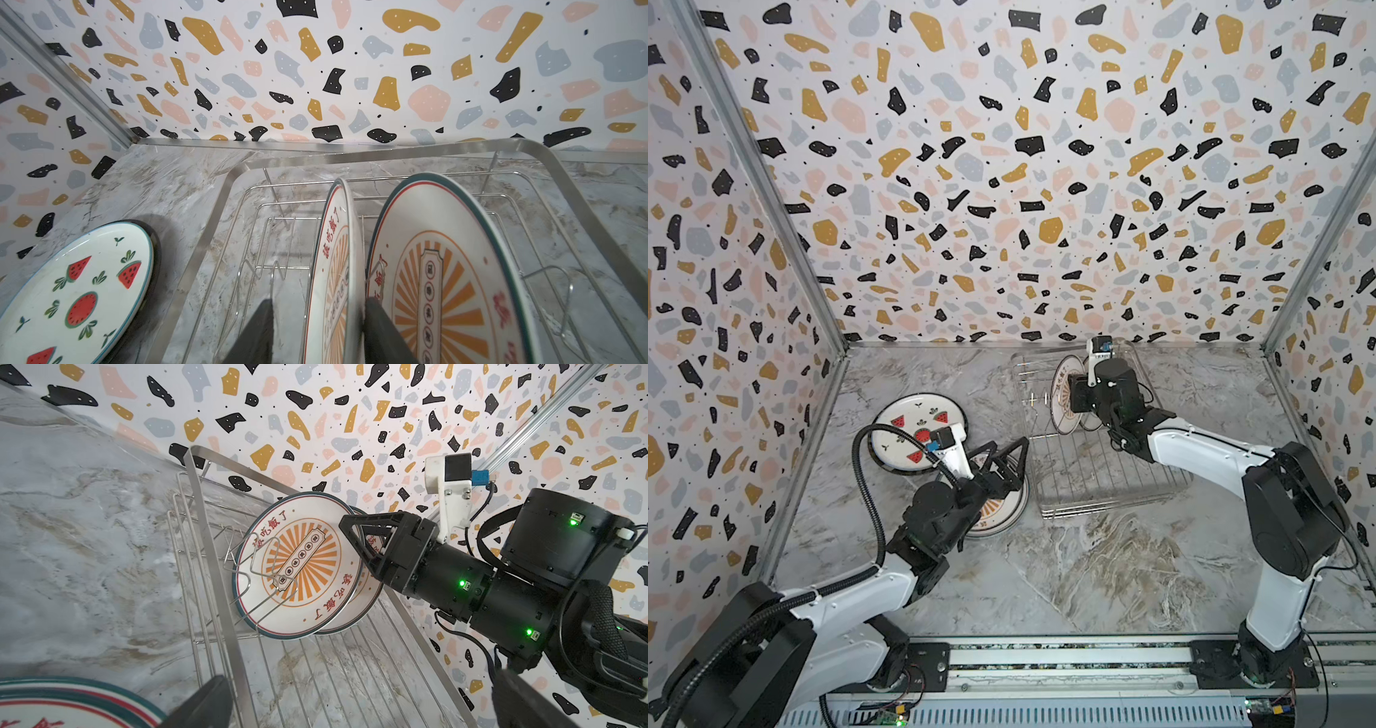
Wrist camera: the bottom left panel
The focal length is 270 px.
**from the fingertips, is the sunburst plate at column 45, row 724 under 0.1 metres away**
No

